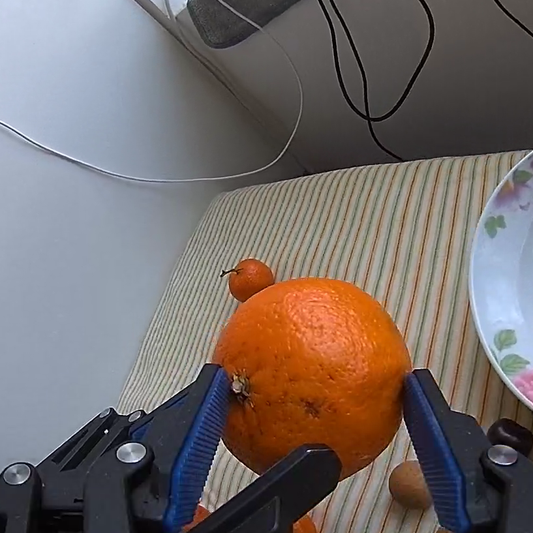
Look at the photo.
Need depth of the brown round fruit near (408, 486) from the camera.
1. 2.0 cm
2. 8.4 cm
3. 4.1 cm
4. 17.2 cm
4. 17.2 cm

